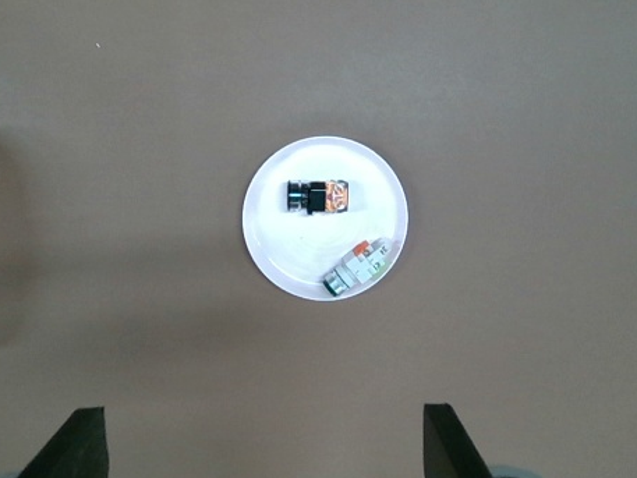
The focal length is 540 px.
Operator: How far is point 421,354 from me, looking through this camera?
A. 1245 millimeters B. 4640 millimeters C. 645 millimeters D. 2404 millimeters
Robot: C
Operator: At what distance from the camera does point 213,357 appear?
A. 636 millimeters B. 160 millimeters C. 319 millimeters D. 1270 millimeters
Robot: A
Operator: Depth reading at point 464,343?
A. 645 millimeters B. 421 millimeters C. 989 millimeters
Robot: A
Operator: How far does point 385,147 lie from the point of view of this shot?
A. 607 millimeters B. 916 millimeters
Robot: A
